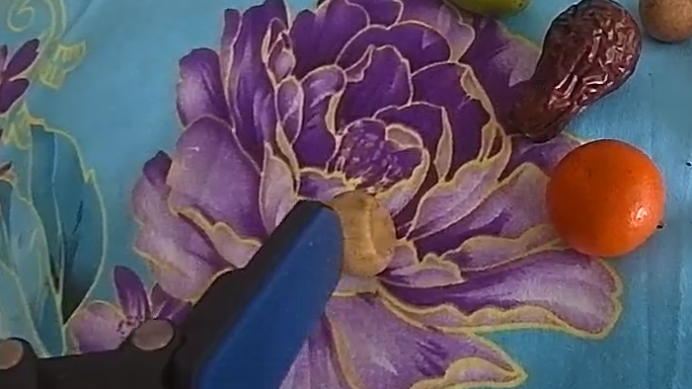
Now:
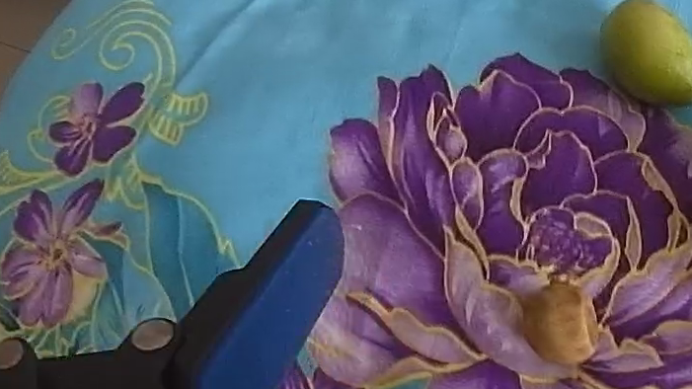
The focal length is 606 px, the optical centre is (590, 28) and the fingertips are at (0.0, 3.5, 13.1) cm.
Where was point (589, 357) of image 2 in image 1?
[384, 270]
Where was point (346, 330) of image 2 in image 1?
[178, 245]
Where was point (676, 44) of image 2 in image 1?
out of view
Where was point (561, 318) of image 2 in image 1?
[346, 224]
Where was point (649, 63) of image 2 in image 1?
out of view
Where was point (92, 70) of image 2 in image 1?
[1, 34]
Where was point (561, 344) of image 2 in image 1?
[348, 251]
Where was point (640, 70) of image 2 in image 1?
out of view
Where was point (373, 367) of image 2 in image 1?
[198, 281]
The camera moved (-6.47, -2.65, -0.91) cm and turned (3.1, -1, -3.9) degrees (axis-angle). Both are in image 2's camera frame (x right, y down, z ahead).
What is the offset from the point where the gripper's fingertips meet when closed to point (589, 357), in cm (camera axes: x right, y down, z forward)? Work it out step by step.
Same point in image 1: (384, 270)
Lens distortion: too large to triangulate
Depth ≈ 17.7 cm
Right of the camera ≈ 0.0 cm
Down from the camera ≈ 10.7 cm
Offset = (right, down, depth) - fingertips = (0.0, 10.7, 17.7) - (0.0, 3.5, 13.1) = (0.0, 7.2, 4.6) cm
Between the fingers? no
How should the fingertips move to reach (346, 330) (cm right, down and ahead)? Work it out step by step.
Same point in image 1: (178, 245)
Lens distortion: too large to triangulate
Depth ≈ 17.3 cm
Right of the camera ≈ -8.1 cm
Down from the camera ≈ 10.1 cm
Offset = (right, down, depth) - fingertips = (-8.1, 10.1, 17.3) - (0.0, 3.5, 13.1) = (-8.1, 6.6, 4.2) cm
Between the fingers? no
